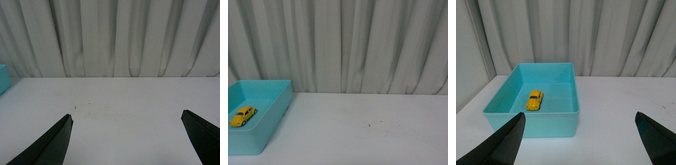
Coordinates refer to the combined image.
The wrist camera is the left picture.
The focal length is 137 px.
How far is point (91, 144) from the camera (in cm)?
37.3
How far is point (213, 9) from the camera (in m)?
0.517
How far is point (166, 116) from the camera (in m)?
0.467
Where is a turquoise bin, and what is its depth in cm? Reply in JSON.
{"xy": [3, 79], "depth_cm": 58.1}
